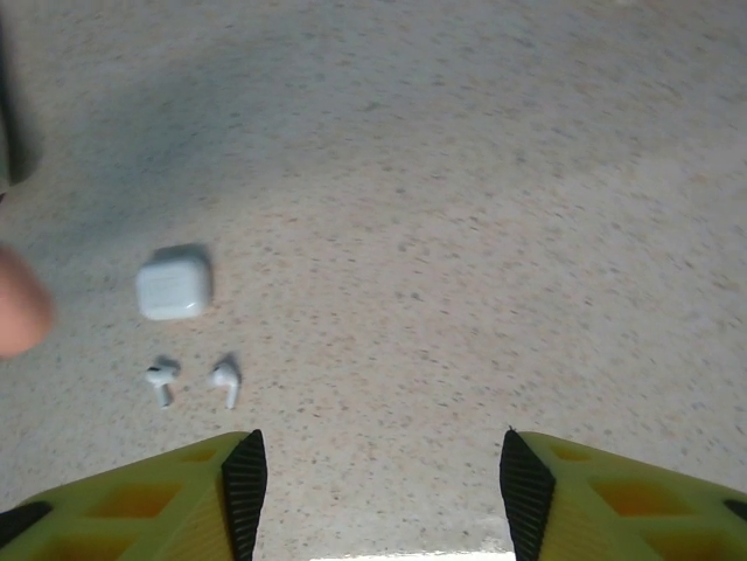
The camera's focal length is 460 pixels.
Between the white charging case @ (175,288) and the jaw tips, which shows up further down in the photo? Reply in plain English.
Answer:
The jaw tips are further down in the photo.
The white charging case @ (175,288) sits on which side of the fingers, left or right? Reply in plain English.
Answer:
Left, no doubt.
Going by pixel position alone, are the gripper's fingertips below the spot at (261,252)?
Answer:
Yes.
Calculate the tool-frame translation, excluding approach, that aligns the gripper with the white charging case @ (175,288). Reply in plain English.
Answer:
Go 5.7 inches left and 2.9 inches down.
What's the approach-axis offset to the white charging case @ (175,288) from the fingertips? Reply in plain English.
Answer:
The white charging case @ (175,288): 8.7 inches.
